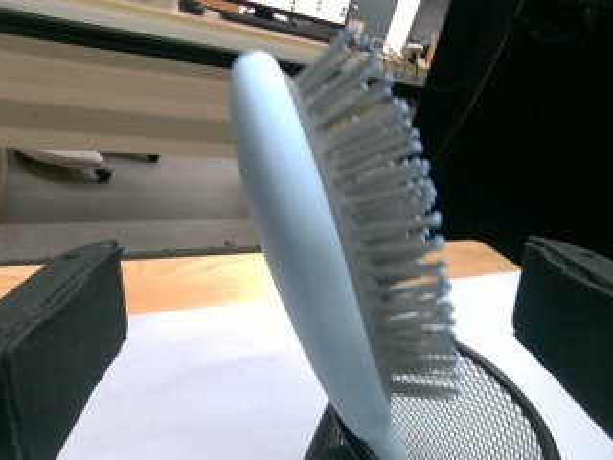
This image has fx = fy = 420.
Tell me whether point column 349, row 305 is closer to the camera than point column 244, row 240. Yes or no?
Answer: yes
What's the 3D distance point column 520, row 91 to point column 244, row 240 in cm? Answer in a sentence.
Answer: Point column 520, row 91 and point column 244, row 240 sit about 104.2 cm from each other.
Quick one: depth of point column 345, row 71 in cm? Answer in a sentence.
Answer: The image puts point column 345, row 71 at a depth of 9.1 cm.
Estimate how far from the lens point column 324, row 229 is. Measure in cm. Answer in a sentence.
Answer: In camera coordinates, point column 324, row 229 has a depth of 8.4 cm.
